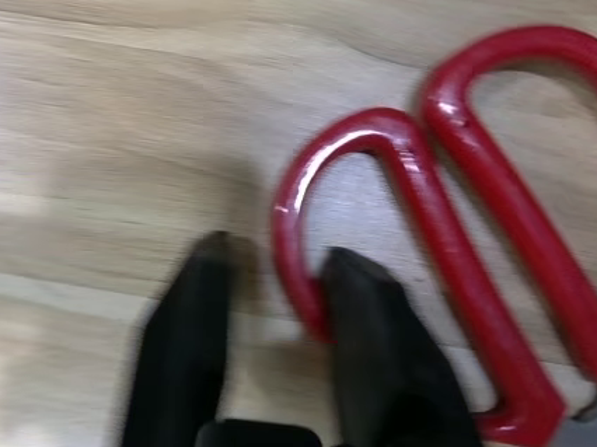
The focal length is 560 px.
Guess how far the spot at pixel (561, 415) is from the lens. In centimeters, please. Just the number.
12.2
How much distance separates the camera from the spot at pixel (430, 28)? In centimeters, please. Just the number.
12.4
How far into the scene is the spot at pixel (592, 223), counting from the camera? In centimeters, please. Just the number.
12.6
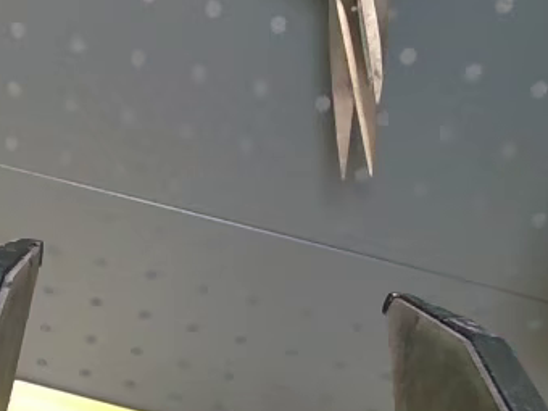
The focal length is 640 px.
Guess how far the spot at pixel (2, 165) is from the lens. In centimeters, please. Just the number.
25.5
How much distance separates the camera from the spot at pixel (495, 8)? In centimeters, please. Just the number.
22.2
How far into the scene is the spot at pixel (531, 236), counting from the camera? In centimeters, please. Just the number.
26.4
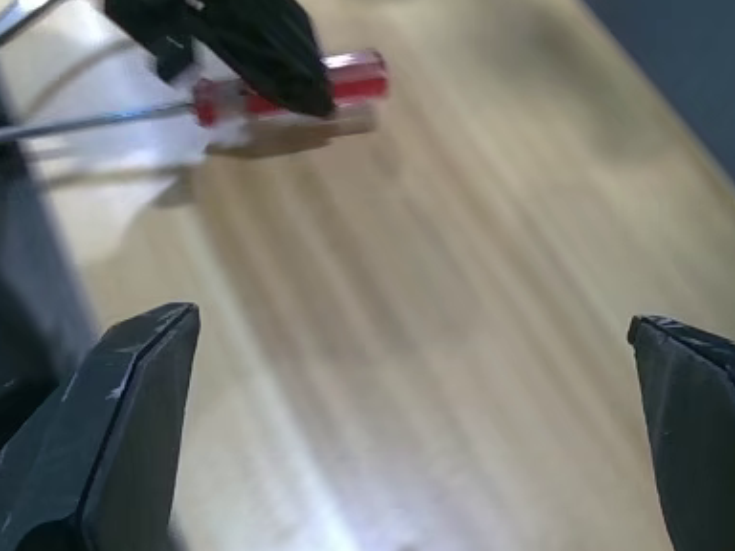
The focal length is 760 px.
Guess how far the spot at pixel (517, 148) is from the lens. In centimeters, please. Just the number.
36.7
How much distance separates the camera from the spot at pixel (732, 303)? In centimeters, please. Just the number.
33.5
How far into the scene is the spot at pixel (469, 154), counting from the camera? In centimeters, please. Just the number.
36.2
